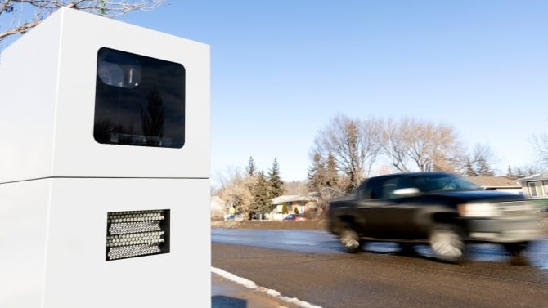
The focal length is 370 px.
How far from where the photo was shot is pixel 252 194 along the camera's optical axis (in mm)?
56613

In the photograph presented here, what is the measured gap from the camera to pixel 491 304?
4630mm

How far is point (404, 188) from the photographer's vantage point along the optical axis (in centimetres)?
825

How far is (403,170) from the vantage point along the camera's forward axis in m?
45.1

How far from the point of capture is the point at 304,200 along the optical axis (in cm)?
6979

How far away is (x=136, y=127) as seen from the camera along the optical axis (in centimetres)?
204

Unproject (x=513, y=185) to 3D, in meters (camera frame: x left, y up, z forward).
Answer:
(-35.58, -4.75, 56.11)

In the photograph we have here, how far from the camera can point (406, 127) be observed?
147 feet

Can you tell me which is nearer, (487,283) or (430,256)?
(487,283)

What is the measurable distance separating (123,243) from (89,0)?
5126mm

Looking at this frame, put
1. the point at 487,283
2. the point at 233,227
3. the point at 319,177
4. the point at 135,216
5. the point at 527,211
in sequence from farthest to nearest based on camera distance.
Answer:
the point at 319,177
the point at 233,227
the point at 527,211
the point at 487,283
the point at 135,216

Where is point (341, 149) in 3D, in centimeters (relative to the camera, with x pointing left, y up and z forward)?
(-771, 57, 4306)

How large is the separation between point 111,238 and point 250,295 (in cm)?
394

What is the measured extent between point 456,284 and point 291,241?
28.2 feet

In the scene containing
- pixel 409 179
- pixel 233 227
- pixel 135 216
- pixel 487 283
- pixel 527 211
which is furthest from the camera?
pixel 233 227

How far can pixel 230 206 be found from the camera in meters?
65.9

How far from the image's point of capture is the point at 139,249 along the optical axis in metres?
2.00

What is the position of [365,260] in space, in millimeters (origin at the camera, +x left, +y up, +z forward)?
(-2058, -2407, 8516)

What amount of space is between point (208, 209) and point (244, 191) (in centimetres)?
5237

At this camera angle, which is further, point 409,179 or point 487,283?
point 409,179

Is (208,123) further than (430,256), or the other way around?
(430,256)

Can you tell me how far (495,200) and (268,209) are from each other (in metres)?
53.6

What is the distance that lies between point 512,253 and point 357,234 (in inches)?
128
